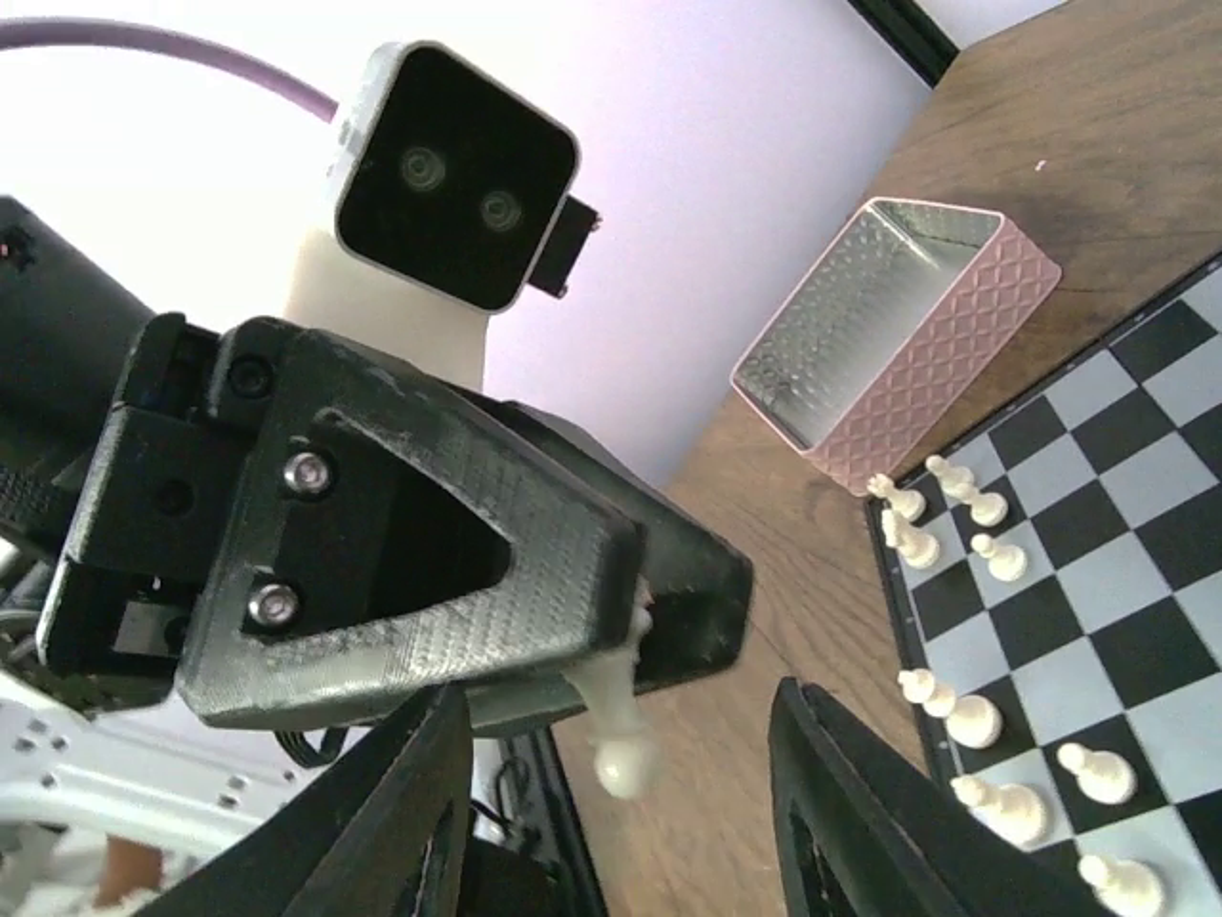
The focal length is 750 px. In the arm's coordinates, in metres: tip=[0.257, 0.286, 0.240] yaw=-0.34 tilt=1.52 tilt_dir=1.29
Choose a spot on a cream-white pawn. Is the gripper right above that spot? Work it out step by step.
Cream-white pawn: at (1104, 774)
Spot straight below the gripper: (619, 727)
Gap right in the image ≈ 0.001 m
Gap up in the image ≈ 0.090 m (measured parallel to the ground, though from here the point appears below the landing spot)
Image right, in the arm's axes = (cos(yaw), sin(yaw)) = (cos(-0.34), sin(-0.34)) = (0.943, -0.333)
Image up, in the arm's axes = (-sin(yaw), cos(yaw)) = (0.333, 0.943)
Move = gap right * image right + gap up * image up = 0.001 * (0.943, -0.333) + 0.090 * (0.333, 0.943) = (0.031, 0.085) m
New position = tip + move = (0.257, 0.286) + (0.031, 0.085) = (0.288, 0.371) m
Length of the move = sqrt(0.031^2 + 0.085^2) = 0.090 m
Lined up (within 0.02 m)? 0.090 >= 0.02, so no
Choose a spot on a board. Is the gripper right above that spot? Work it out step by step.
Board: at (1096, 650)
Spot straight below the gripper: (619, 727)
Gap right in the image ≈ 0.021 m
Gap up in the image ≈ 0.134 m
Image right, in the arm's axes = (cos(yaw), sin(yaw)) = (cos(-0.34), sin(-0.34)) = (0.943, -0.333)
Image up, in the arm's axes = (-sin(yaw), cos(yaw)) = (0.333, 0.943)
Move = gap right * image right + gap up * image up = 0.021 * (0.943, -0.333) + 0.134 * (0.333, 0.943) = (0.064, 0.119) m
New position = tip + move = (0.257, 0.286) + (0.064, 0.119) = (0.321, 0.405) m
Length of the move = sqrt(0.064^2 + 0.119^2) = 0.135 m
Lined up (within 0.02 m)? 0.135 >= 0.02, so no
